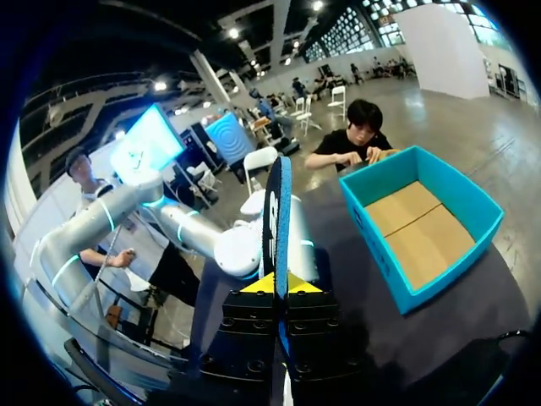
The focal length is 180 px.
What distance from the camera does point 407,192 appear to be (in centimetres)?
49.0

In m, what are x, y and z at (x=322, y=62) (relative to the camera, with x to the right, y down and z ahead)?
(1.519, -5.524, 4.939)

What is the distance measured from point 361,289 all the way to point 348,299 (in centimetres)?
3.8

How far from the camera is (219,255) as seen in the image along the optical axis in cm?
33.8

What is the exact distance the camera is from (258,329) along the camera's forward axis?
0.218ft

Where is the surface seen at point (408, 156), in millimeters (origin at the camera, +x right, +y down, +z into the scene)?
(403, -166, 446)

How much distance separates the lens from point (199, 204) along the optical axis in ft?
11.364

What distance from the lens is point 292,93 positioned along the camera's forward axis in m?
5.805

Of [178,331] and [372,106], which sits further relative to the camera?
[178,331]

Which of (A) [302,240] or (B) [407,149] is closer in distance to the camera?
(A) [302,240]

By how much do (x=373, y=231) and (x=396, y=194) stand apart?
28.7cm

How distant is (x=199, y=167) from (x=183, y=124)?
2.101m

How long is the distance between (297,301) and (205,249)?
403 mm

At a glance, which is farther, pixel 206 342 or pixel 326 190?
pixel 326 190

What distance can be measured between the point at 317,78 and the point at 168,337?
26.604 feet

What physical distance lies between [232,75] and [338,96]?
167.46 inches

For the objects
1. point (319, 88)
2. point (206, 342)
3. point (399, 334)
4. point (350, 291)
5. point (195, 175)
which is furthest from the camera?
point (319, 88)

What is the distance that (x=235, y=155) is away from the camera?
10.057ft

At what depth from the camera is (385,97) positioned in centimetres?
364.2

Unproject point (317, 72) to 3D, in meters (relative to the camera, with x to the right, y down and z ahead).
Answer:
(1.341, -5.196, 5.271)

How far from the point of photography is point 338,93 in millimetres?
3522

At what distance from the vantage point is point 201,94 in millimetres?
5066

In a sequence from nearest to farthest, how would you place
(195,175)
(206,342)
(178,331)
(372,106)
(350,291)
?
(350,291) → (206,342) → (372,106) → (178,331) → (195,175)
